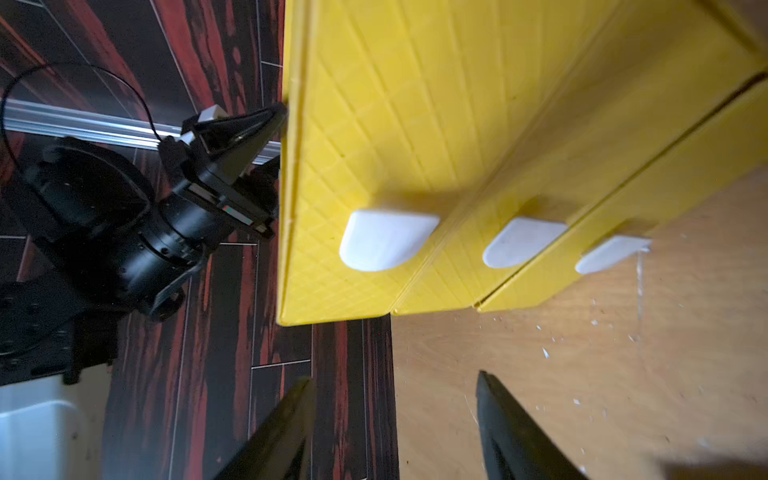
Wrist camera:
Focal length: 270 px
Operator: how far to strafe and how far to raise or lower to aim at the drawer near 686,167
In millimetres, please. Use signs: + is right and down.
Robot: [137, -60]
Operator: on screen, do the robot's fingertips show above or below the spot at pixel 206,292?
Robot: below
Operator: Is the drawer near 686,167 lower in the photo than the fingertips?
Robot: no
